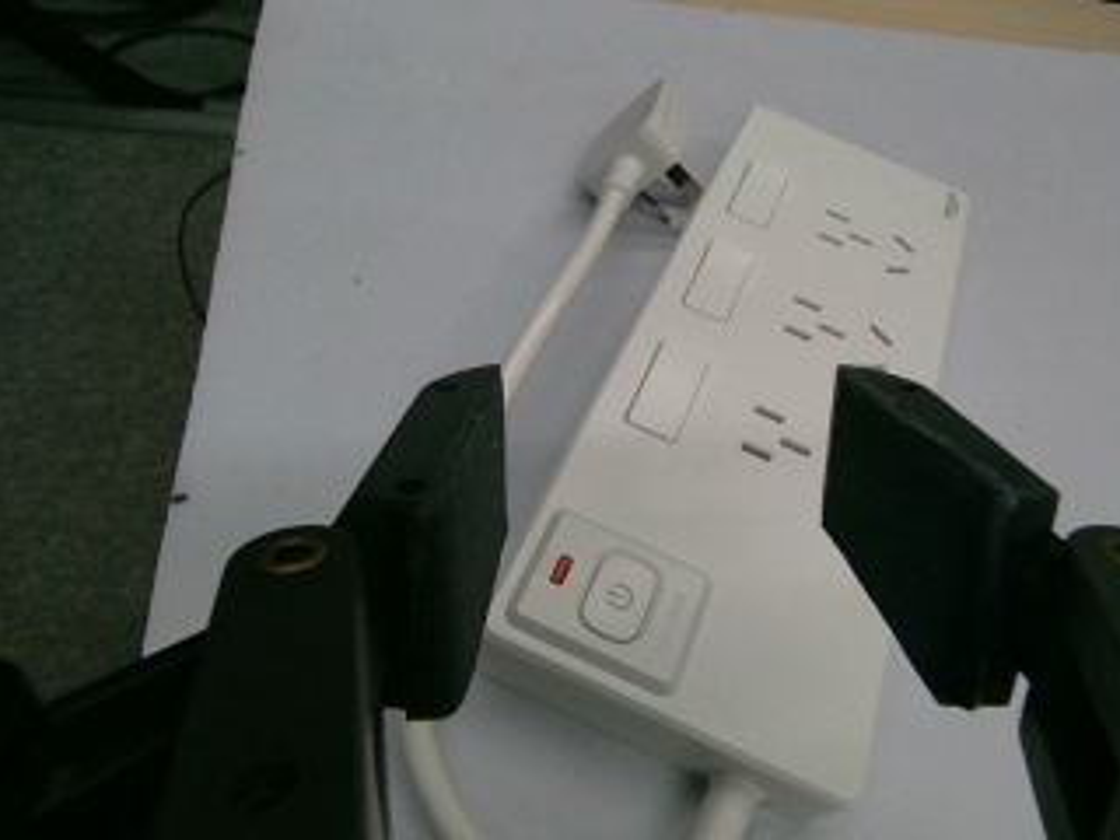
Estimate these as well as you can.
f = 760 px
[request] With the origin at the power button located at column 617, row 596 and x increasing to the right in the image, is the strip's x coordinate negative or positive?
[A] positive
[B] negative
[reply] A
[request] With a horizontal ruler's zero at the left edge of the photo, which has the larger reading, the strip or the power button located at column 617, row 596?
[A] the power button
[B] the strip
[reply] B
[request] Would the power button located at column 617, row 596 have a smaller row number than the strip in an image array where row 0 is the top?
[A] yes
[B] no
[reply] B
